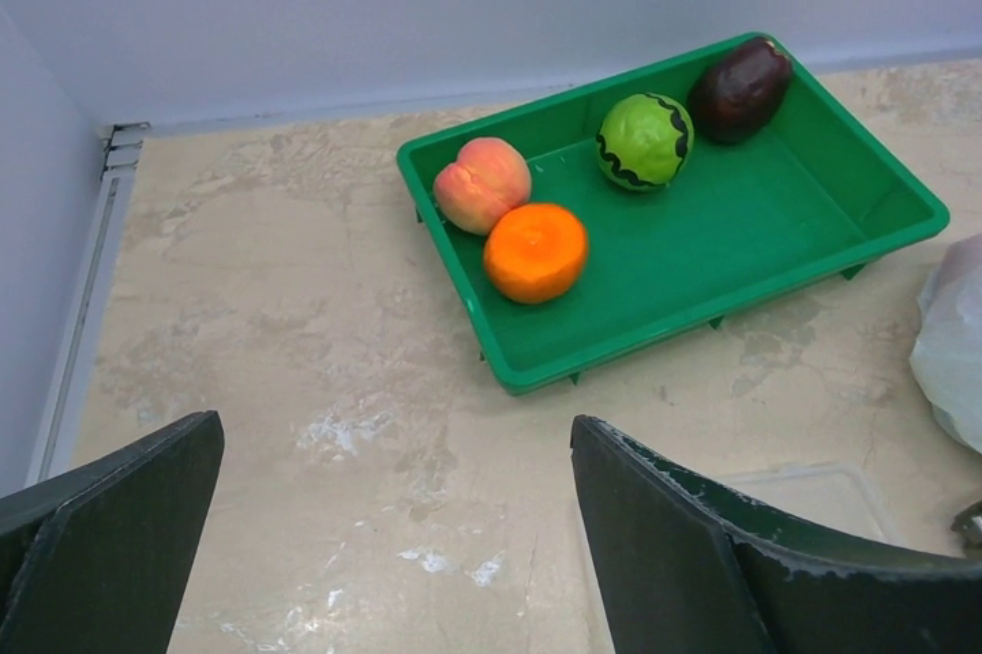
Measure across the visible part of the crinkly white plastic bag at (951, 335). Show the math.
Actual size ≈ 14.2 cm
Opposite edges: (951, 245), (951, 435)
Size in the image = 435 - 245 = 190 px
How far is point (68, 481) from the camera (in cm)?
9.6
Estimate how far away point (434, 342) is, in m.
0.490
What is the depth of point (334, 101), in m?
0.636
